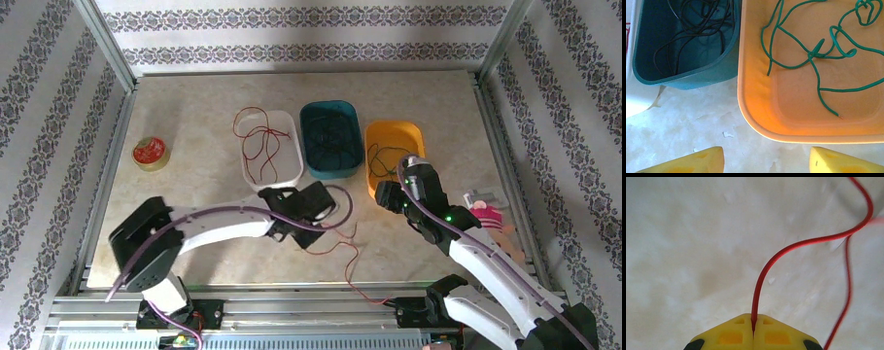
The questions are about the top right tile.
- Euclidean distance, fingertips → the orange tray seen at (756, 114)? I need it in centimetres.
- 8.0 centimetres.
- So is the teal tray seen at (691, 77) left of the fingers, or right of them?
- Left.
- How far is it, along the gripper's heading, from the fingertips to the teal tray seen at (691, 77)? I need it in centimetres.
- 12.4 centimetres.
